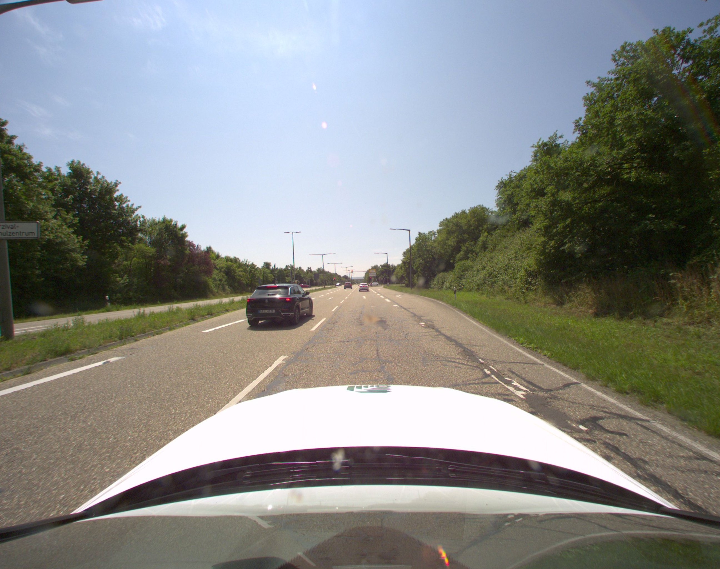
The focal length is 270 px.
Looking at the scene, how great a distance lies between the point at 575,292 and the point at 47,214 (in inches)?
1305

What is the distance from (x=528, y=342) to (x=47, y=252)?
1162 inches

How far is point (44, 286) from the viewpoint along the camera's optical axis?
19.6 meters

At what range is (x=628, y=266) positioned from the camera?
10929 mm

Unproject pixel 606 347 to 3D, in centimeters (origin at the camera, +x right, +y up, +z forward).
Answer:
(466, -124, 521)

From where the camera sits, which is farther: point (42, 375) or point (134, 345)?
point (134, 345)

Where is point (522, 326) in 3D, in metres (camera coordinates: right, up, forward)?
(4.50, -1.21, 7.68)

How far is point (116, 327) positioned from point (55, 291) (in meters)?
21.2

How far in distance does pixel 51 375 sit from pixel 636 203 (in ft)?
60.1

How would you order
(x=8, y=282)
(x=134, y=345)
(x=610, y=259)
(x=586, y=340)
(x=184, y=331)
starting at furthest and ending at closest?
(x=8, y=282) > (x=610, y=259) > (x=184, y=331) > (x=134, y=345) > (x=586, y=340)

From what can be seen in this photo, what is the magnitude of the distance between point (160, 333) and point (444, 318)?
1007 cm

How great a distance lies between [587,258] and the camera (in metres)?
13.7

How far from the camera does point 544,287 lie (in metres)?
15.6

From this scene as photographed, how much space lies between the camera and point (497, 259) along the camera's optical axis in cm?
2418

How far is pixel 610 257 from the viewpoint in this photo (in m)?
11.5

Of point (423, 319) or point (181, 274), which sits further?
point (181, 274)

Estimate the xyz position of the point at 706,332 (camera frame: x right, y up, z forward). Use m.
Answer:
(8.40, -1.21, 6.63)

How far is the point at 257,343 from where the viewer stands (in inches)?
268

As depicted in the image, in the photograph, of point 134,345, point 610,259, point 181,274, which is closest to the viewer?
point 134,345

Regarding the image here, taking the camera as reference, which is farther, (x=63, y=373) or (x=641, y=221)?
(x=641, y=221)

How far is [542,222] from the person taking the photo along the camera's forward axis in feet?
41.0

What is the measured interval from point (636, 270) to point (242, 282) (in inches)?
2265

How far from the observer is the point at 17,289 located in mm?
17996
